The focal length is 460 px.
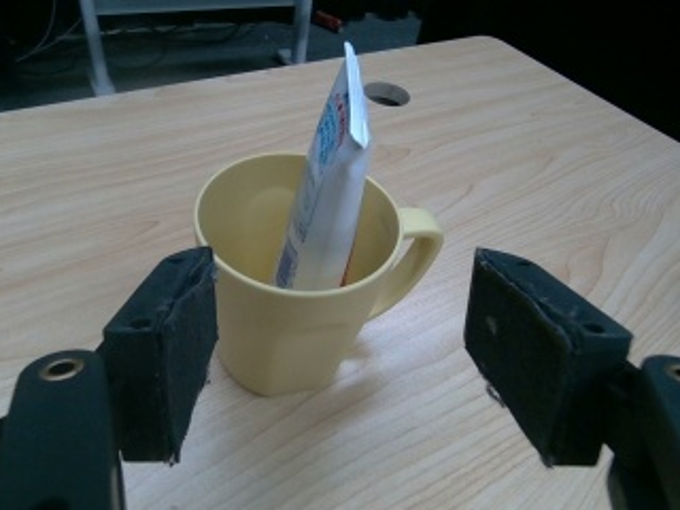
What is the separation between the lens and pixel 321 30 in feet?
7.112

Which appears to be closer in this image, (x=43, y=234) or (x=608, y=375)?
(x=608, y=375)

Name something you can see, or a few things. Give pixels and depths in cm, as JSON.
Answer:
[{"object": "white packet", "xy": [328, 181], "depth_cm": 15.0}, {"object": "yellow mug", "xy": [287, 338], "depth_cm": 18.6}]

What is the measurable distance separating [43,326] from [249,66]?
1.749 meters

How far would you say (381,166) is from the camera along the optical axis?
0.394 metres

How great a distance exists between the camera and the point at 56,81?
1.498 meters

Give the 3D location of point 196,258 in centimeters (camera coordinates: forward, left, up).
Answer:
(9.0, 2.9, -0.1)

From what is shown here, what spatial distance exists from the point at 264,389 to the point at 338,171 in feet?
0.444

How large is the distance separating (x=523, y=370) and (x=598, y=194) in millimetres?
400

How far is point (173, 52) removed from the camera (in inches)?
69.65

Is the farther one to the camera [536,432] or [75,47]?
[75,47]

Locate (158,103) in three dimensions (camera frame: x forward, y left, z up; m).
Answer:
(0.401, 0.164, 0.138)

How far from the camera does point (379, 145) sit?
415 mm

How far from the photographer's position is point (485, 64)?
575 millimetres

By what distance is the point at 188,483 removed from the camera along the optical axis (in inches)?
8.03

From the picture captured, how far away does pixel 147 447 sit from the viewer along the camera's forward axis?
0.232 ft

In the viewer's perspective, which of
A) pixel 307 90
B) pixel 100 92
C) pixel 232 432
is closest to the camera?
pixel 232 432

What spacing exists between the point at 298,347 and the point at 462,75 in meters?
0.455
